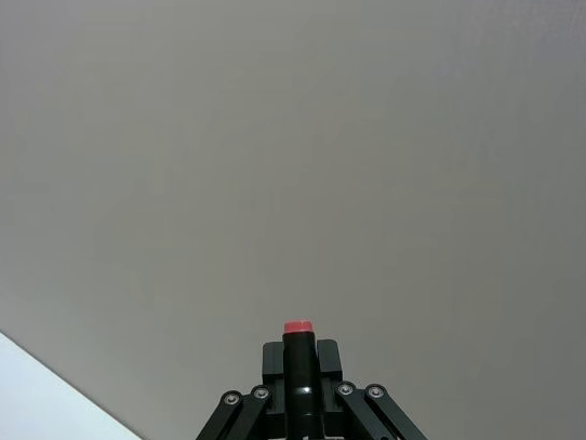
Please tell me whether the spot at column 554, row 347 or the spot at column 364, row 292 is farther from the camera. Reply in plain English. The spot at column 364, row 292 is more distant.
Please tell me whether the spot at column 292, row 437 or the spot at column 308, row 345 is farther from the camera. Reply in plain English. The spot at column 308, row 345 is more distant.
Please tell me whether the spot at column 585, row 63 or the spot at column 241, row 266 is farther from the camera. Reply in plain English. The spot at column 241, row 266 is more distant.
So how far away from us is the spot at column 496, row 281 in this picture? Reply in plain English. I'd say 22 cm.
Give an estimate of the distance between the spot at column 241, row 266 and the spot at column 585, row 63. Reply in plain English. 23 cm or so.
The spot at column 292, row 437 to the spot at column 496, row 281, how far? Reply in plain English. approx 15 cm
